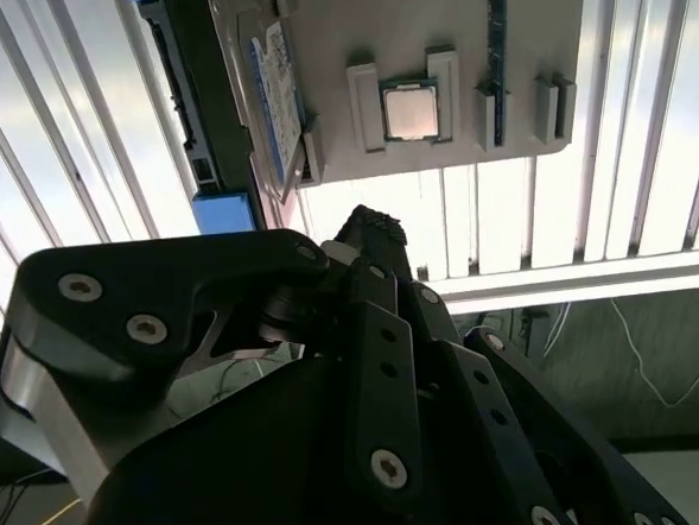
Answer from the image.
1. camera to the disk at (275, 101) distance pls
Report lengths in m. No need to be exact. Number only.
0.21
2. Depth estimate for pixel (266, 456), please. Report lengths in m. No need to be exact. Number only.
0.07
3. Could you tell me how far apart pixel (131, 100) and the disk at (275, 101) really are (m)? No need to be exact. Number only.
0.15
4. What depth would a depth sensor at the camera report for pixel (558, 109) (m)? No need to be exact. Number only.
0.28
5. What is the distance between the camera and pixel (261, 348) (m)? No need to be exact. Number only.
0.11
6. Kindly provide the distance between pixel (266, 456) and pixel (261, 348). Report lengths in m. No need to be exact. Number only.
0.04
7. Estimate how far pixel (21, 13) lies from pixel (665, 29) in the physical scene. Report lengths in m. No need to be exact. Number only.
0.39
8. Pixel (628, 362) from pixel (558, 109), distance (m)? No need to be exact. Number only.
1.52
